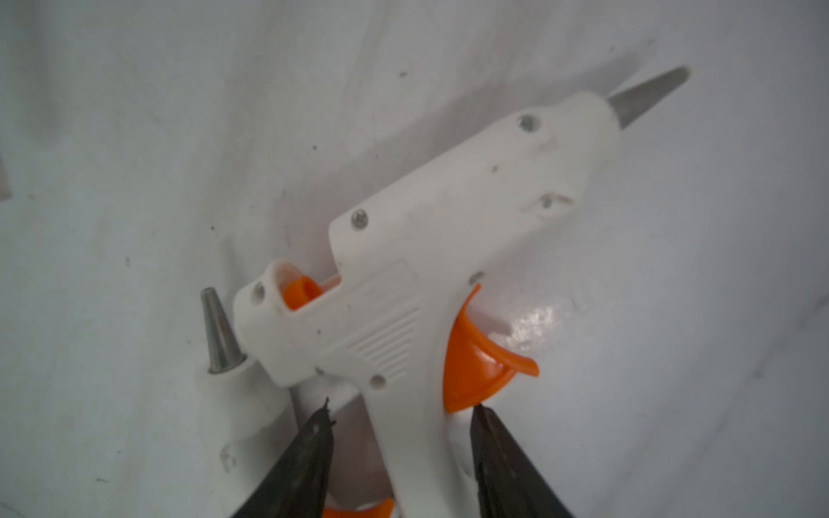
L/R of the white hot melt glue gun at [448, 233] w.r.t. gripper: right
